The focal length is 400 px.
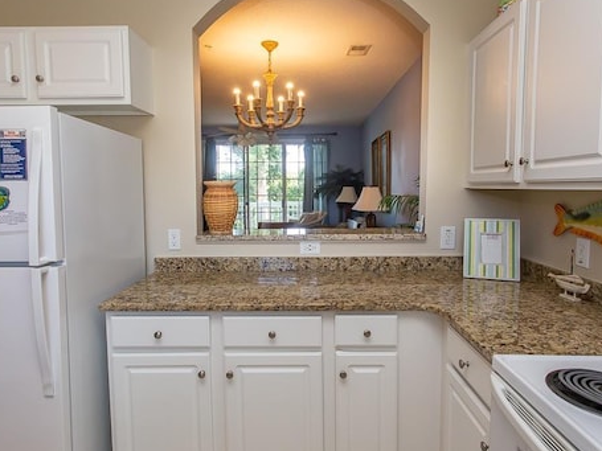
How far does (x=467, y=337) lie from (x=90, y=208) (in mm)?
1483

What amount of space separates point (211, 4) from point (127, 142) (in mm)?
840

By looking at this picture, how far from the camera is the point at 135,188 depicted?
6.62 ft

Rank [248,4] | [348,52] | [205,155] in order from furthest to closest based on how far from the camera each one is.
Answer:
[205,155], [348,52], [248,4]

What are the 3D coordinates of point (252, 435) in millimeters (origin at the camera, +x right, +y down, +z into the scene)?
(-201, 863, 1659)

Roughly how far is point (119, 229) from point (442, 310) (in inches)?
56.9

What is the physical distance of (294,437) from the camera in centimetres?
166

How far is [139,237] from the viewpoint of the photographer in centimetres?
207

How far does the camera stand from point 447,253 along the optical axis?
2.15 metres

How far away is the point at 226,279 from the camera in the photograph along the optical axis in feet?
6.52

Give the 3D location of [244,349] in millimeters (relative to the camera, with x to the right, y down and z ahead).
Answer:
(-229, 501, 1627)

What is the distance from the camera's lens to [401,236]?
6.99 ft

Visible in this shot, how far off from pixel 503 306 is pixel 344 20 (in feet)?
8.39

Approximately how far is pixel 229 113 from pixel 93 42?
16.9ft

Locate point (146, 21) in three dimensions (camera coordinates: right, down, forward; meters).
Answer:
(-0.80, -1.06, 2.07)

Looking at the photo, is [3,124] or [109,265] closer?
[3,124]

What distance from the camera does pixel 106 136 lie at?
1736 millimetres

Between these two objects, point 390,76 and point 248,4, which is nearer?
point 248,4

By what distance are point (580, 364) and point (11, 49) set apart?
2437 mm

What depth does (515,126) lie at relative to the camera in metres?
1.56

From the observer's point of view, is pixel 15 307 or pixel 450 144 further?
pixel 450 144

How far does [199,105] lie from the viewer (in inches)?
87.4

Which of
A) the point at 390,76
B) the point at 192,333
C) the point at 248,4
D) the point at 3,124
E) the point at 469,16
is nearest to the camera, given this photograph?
the point at 3,124
